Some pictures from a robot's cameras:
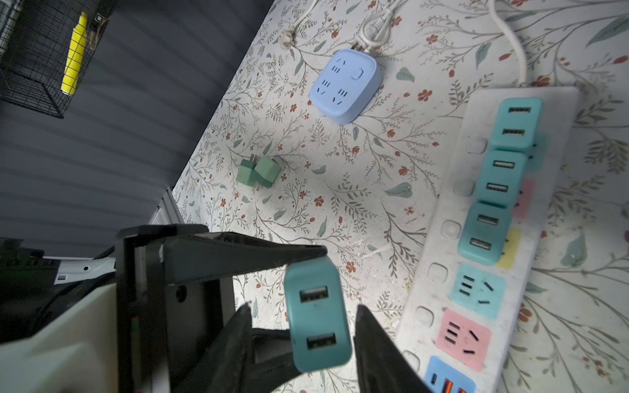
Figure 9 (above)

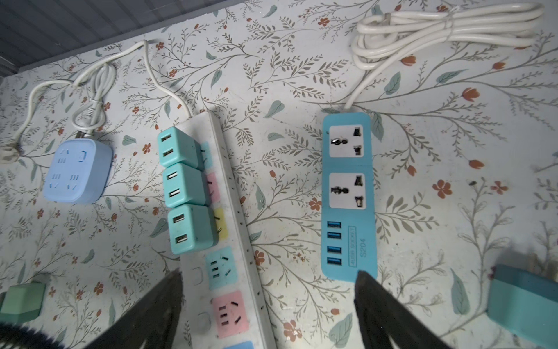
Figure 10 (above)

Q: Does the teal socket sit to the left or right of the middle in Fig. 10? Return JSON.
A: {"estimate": "left"}
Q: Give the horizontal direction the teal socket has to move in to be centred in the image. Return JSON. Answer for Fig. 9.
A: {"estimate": "left"}
